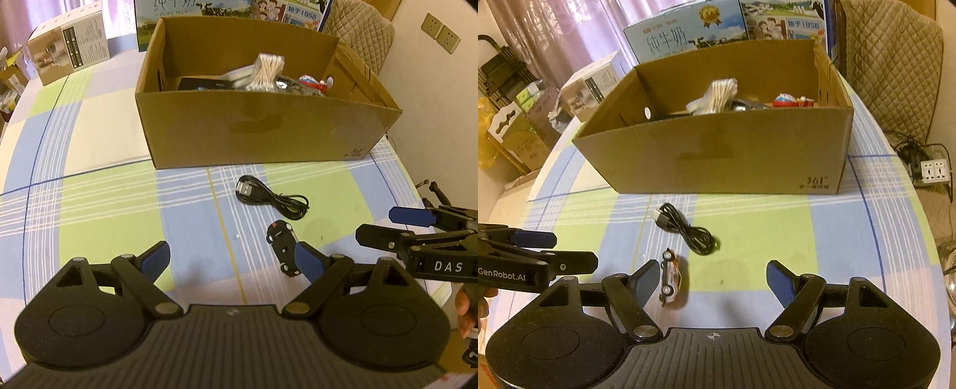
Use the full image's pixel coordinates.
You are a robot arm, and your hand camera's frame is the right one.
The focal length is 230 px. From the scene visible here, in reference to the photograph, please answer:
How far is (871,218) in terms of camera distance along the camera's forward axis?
0.760 ft

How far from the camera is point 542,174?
19.82 inches

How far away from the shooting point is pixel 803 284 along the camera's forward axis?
0.09 meters

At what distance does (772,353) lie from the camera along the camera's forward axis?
4.6 centimetres

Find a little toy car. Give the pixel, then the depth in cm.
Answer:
(670, 278), 22.8 cm

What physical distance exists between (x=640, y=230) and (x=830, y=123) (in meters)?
0.27

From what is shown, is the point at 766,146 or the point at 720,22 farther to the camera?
the point at 720,22

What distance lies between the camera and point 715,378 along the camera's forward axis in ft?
0.13

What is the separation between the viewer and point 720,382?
0.04m

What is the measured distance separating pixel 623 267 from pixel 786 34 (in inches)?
23.19

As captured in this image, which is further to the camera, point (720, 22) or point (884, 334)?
point (720, 22)

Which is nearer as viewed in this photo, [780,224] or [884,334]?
[884,334]

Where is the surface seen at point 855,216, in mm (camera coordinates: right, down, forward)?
(165, 24, 240)

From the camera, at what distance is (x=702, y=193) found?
0.31 m

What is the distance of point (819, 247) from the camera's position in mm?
232

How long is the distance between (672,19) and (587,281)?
54.6 centimetres

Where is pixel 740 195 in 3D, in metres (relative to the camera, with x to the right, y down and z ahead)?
(0.031, 0.002, 0.300)

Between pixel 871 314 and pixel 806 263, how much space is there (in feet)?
0.59
